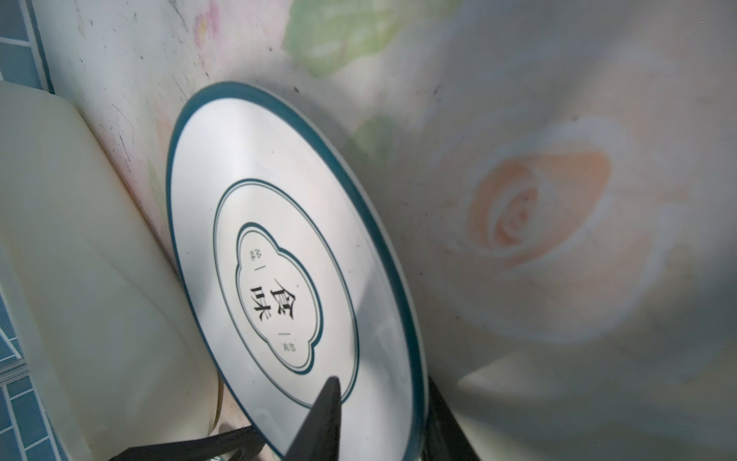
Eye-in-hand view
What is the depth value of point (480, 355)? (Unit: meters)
About 0.08 m
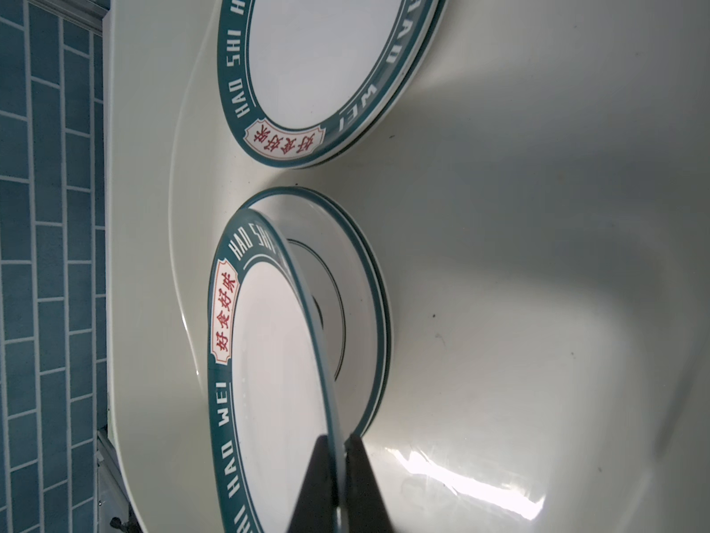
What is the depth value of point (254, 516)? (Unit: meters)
About 0.16 m
